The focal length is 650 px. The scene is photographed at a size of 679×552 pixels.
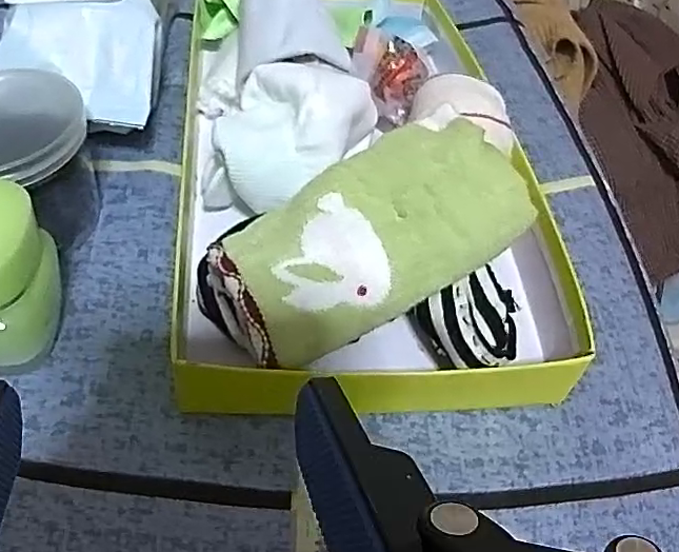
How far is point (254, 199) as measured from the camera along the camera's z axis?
0.849 ft

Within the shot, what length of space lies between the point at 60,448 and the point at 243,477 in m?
0.064

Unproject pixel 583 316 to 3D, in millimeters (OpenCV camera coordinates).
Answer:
(94, 16, 234)

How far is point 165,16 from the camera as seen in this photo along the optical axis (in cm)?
33.4

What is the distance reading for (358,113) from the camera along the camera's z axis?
272 millimetres

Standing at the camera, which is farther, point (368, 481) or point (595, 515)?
point (595, 515)

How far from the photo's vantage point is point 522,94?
372mm

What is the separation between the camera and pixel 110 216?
276 millimetres

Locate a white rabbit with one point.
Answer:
(378, 249)

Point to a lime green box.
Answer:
(566, 349)

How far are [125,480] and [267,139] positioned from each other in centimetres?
14.2

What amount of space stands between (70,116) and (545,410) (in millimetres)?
220

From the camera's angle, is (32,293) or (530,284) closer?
(32,293)

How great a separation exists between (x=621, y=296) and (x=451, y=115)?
0.114 metres

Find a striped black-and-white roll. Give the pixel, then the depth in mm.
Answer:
(473, 317), 226 mm

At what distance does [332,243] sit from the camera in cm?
21.2

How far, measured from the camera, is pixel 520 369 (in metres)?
0.215

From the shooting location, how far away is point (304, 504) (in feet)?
0.675

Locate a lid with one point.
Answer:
(4, 127)

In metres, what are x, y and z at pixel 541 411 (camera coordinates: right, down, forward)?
(0.082, 0.053, 0.245)

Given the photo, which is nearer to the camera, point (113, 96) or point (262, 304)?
point (262, 304)
